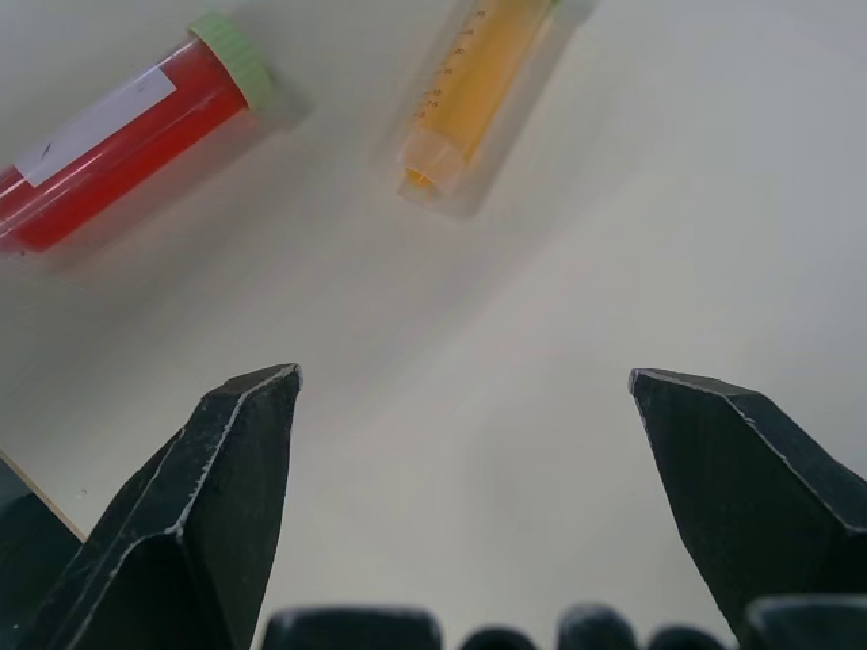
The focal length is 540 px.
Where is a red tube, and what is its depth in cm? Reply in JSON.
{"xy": [115, 134], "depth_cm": 17.4}
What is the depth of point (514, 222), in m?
0.199
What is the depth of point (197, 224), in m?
0.189
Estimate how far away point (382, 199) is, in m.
0.198
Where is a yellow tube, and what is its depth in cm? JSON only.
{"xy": [474, 90], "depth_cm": 19.8}
